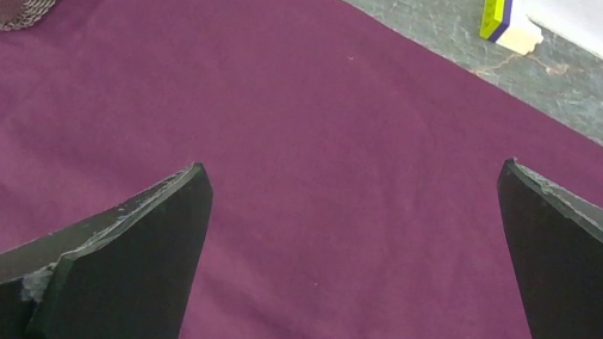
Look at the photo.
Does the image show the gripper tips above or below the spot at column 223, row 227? above
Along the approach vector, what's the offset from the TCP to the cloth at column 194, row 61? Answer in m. 0.239 meters
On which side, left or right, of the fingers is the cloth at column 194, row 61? left
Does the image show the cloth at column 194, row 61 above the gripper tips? yes
